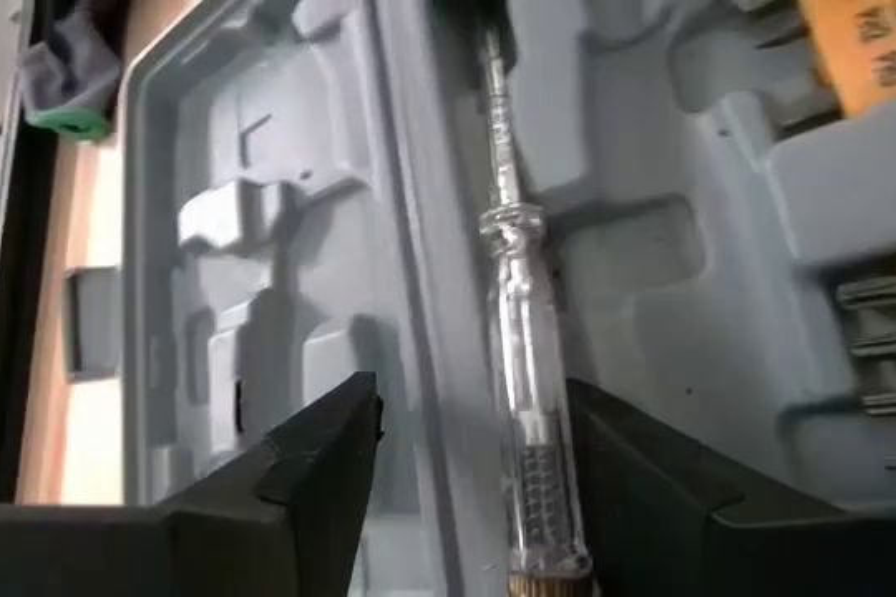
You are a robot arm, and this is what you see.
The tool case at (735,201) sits 5.8 centimetres from the gripper's fingertips.
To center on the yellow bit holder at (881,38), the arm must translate right.
